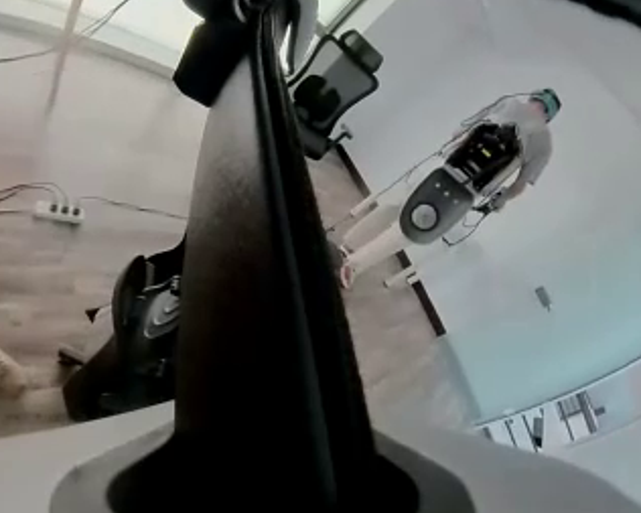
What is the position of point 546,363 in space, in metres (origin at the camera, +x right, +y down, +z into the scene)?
(2.015, 0.951, 2.403)

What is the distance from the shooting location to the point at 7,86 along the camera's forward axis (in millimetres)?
923

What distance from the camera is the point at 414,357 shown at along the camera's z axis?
2.42 metres

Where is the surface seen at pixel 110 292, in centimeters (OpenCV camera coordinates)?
(-75.7, 14.3, 95.3)

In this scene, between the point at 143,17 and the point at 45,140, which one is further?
the point at 143,17

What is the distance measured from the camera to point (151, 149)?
147.5cm

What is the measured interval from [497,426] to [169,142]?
3.57 meters

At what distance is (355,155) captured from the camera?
341.0cm

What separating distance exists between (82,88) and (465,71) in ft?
11.15

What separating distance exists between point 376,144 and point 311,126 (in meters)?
1.41

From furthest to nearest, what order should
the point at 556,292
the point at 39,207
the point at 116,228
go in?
the point at 556,292 → the point at 116,228 → the point at 39,207

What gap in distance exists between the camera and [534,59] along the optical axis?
2438 mm

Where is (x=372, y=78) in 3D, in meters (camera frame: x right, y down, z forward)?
(0.422, -1.335, 2.111)

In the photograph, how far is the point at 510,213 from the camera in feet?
8.61

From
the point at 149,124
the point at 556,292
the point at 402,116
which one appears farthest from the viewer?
the point at 402,116

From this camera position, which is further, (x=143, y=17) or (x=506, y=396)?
(x=506, y=396)

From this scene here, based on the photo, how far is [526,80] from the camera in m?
2.51

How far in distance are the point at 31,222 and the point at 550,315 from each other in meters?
3.51

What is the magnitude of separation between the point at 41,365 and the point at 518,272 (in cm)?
322.7

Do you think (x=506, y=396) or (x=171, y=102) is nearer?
(x=171, y=102)

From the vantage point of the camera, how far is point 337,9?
238.1cm

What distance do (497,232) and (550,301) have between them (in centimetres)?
76.3

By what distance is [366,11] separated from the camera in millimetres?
2330
